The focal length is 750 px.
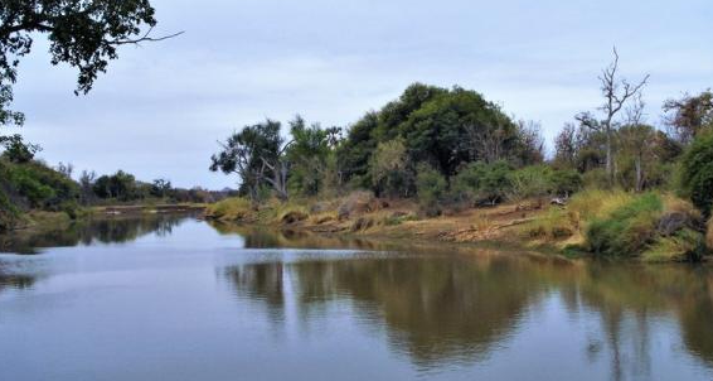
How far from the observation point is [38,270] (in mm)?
24090

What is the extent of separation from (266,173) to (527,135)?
103ft

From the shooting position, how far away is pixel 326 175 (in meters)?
55.9

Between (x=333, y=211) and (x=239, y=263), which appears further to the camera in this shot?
(x=333, y=211)

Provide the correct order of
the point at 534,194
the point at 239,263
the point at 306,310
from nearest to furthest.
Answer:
the point at 306,310 < the point at 239,263 < the point at 534,194

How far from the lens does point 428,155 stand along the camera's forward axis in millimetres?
47711

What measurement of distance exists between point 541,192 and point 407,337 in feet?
74.1

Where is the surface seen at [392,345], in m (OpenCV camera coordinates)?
(0.56, 2.42, 11.82)

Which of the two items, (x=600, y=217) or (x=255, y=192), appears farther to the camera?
(x=255, y=192)

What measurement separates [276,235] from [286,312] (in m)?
29.0

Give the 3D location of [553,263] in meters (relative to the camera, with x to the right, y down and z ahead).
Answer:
(6.05, 2.22, 23.17)

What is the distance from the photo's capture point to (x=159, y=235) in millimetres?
48125

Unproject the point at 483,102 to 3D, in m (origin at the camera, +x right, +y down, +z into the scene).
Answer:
(8.32, -5.75, 49.57)

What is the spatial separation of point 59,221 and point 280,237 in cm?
3707

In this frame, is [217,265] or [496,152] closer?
[217,265]

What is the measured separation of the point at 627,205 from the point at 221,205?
2146 inches

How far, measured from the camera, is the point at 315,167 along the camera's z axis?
61.3 m

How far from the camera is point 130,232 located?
2044 inches

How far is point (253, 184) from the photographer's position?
7470 centimetres

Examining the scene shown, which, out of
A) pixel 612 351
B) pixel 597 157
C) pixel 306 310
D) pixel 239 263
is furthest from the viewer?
pixel 597 157

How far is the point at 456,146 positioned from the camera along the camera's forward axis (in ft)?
154

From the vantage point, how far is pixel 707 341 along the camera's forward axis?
38.3 feet

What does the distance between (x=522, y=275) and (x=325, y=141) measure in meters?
47.9
